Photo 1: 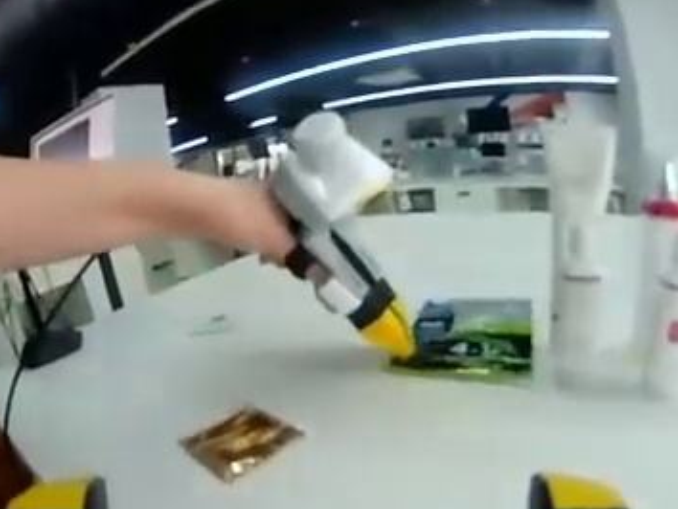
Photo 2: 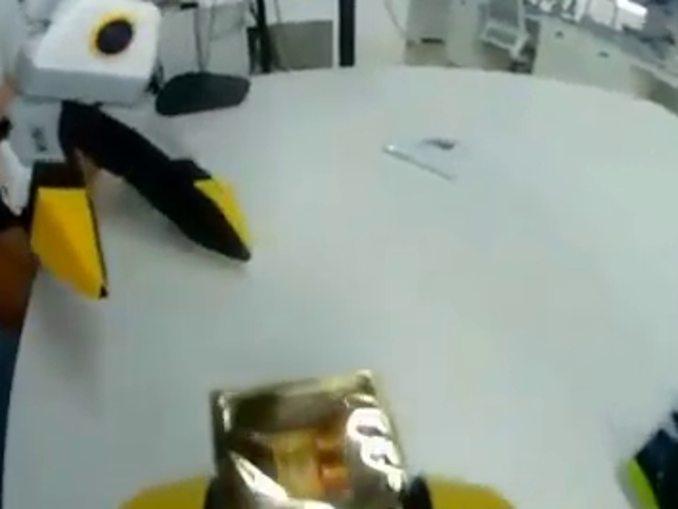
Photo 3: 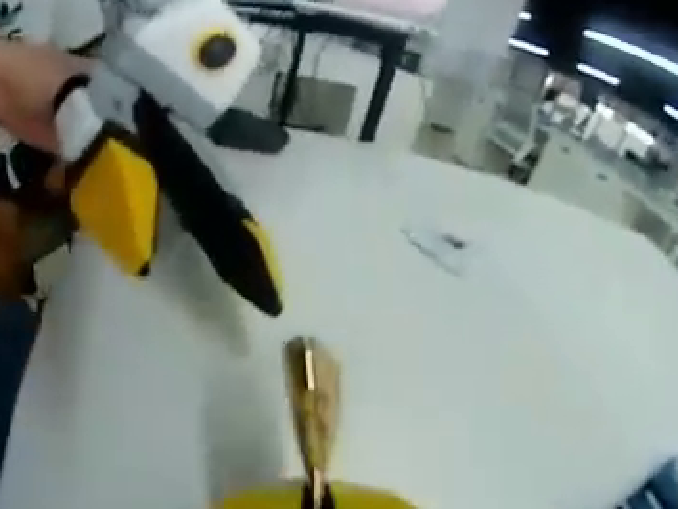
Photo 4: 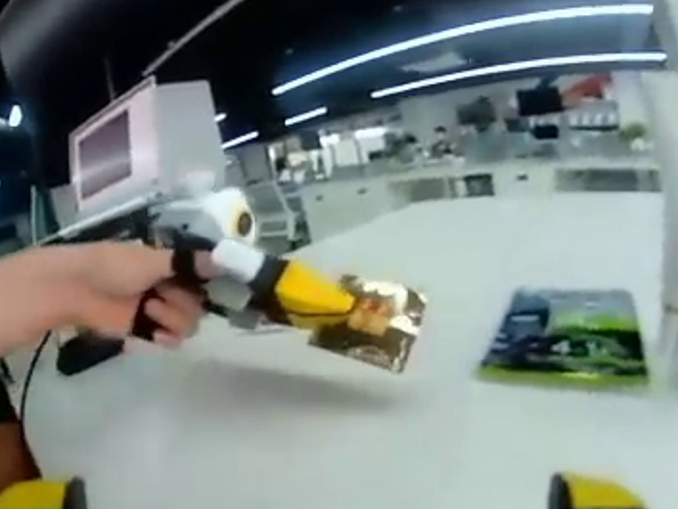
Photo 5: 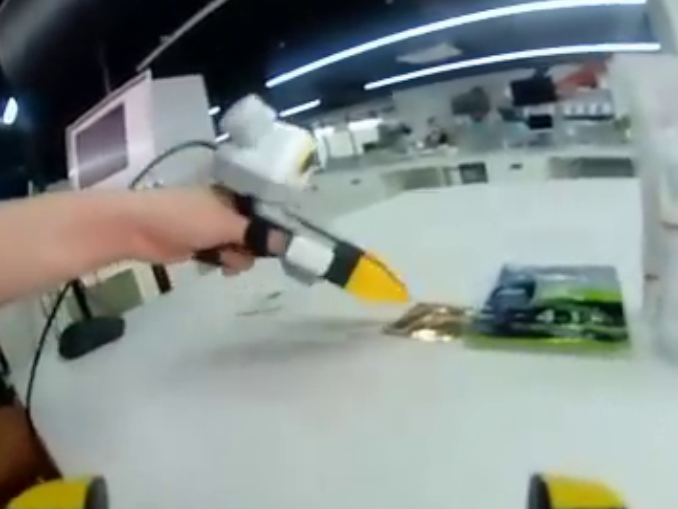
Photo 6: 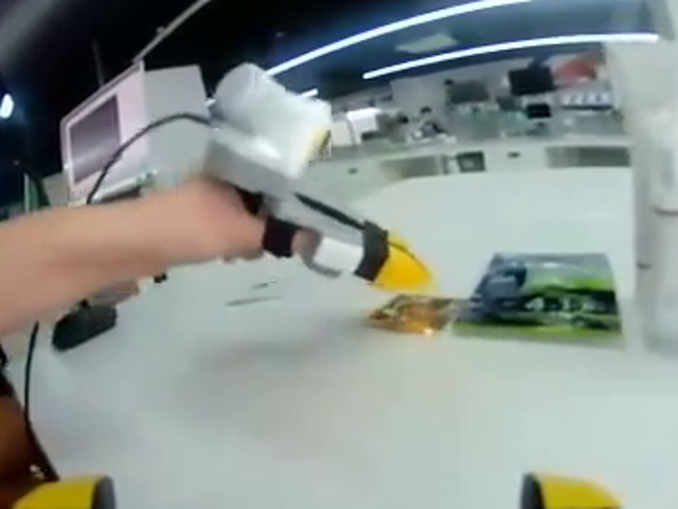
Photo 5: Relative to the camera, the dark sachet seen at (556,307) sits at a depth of 0.3 m.
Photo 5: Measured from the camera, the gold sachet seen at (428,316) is 0.3 m away.
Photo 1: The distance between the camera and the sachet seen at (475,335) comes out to 0.3 m.
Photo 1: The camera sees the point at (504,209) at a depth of 2.3 m.
